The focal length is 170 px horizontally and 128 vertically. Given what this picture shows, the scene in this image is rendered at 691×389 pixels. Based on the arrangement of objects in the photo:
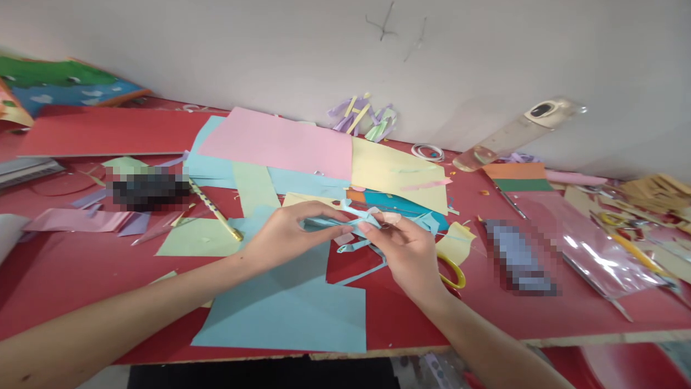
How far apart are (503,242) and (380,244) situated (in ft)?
1.13

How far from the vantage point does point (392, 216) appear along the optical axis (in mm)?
215

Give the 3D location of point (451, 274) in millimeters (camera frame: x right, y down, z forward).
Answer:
(172, 174, 308)

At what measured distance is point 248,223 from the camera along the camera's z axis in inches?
9.82

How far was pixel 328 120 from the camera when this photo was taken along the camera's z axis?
1.459 feet

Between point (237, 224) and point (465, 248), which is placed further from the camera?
point (465, 248)

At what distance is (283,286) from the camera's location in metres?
0.21

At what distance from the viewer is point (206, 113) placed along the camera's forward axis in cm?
34.0

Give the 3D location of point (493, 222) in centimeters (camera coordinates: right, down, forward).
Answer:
(29.9, 7.8, 39.5)

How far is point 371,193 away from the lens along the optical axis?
362mm

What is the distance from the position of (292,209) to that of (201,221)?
0.16 meters

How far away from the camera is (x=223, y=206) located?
254 mm

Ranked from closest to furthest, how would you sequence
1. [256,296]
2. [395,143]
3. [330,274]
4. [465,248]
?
[256,296] < [330,274] < [465,248] < [395,143]

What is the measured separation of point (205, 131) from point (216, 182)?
6.08 inches

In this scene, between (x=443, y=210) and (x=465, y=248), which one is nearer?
(x=465, y=248)

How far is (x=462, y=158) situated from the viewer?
0.53 metres

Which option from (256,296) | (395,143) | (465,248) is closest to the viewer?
(256,296)

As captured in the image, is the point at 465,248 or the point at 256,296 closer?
the point at 256,296

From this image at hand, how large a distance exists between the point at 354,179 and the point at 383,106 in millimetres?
256

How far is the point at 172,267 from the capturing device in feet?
0.63

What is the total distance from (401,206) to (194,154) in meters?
0.41

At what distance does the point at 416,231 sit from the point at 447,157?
1.515ft

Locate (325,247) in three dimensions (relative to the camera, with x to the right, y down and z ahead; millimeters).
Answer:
(-32, 108, 263)
